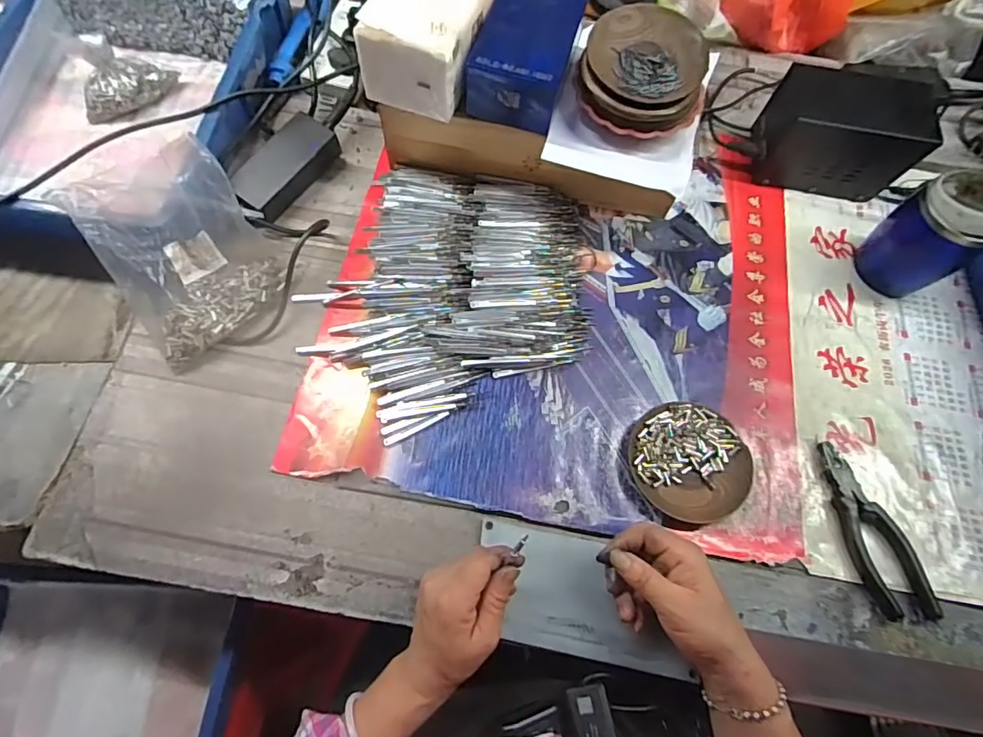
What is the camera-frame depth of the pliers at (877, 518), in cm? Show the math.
Opposite edges: (818, 442), (904, 615)
True size across the line of sight ≈ 18.3 cm
Size in the image = √((904 − 818)² + (615 − 442)²) = 193 px
Focal length ≈ 520 px
Distance = focal length × true size ÷ size in the image = 520 × 18.3 ÷ 193 = 49.3 cm
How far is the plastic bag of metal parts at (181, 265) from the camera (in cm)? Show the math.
Opposite edges: (108, 146), (238, 330)
True size across the line of sight ≈ 21.8 cm
Size in the image = √((238 − 108)² + (330 − 146)²) = 225 px
Distance = focal length × true size ÷ size in the image = 520 × 21.8 ÷ 225 = 50.4 cm
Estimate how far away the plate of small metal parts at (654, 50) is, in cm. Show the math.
Opposite edges: (586, 55), (709, 55)
True size across the line of sight ≈ 12.1 cm
Size in the image = 709 − 586 = 123 px
Distance = focal length × true size ÷ size in the image = 520 × 12.1 ÷ 123 = 51.2 cm
